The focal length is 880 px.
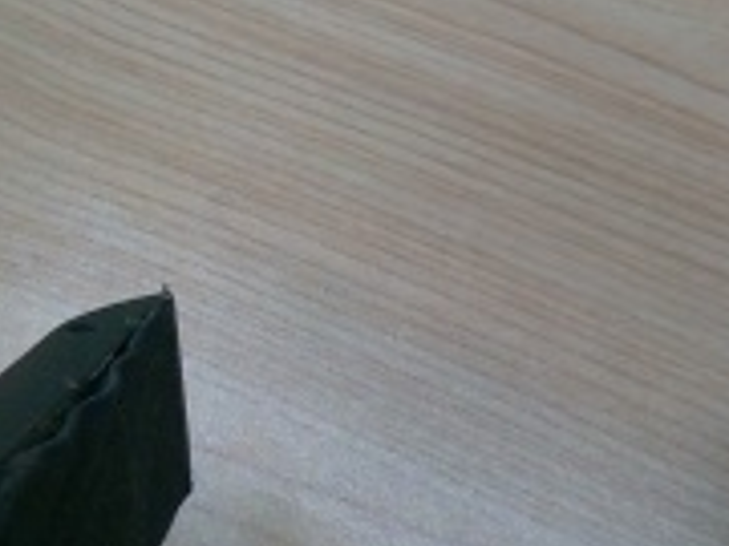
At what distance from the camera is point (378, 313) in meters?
0.133

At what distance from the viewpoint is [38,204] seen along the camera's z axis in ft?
0.489

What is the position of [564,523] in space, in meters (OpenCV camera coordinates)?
(0.027, 0.034, 0.115)

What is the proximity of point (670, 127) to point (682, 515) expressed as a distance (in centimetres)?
6.5

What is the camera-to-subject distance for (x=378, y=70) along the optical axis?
0.155m

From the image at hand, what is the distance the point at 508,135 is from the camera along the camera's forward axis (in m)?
0.146

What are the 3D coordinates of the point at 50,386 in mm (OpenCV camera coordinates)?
(-26, 9, 76)

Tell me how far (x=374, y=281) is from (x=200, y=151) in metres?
0.039

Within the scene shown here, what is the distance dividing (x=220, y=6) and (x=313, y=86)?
0.089 feet

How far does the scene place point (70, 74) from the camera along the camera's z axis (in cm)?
16.2

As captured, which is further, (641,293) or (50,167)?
(50,167)

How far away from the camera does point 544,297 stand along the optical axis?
13.1cm

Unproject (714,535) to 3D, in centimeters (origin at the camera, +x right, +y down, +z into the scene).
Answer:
(4.7, 3.5, 11.2)

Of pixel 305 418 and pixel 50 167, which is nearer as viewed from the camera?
pixel 305 418

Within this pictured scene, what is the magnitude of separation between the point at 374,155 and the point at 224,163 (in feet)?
0.081

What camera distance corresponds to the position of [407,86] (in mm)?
153

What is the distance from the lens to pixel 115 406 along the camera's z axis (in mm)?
79

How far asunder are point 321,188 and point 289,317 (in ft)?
0.077

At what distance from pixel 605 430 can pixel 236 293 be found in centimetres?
5.9

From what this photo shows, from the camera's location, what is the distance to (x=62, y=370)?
3.11 inches

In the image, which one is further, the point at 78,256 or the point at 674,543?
the point at 78,256
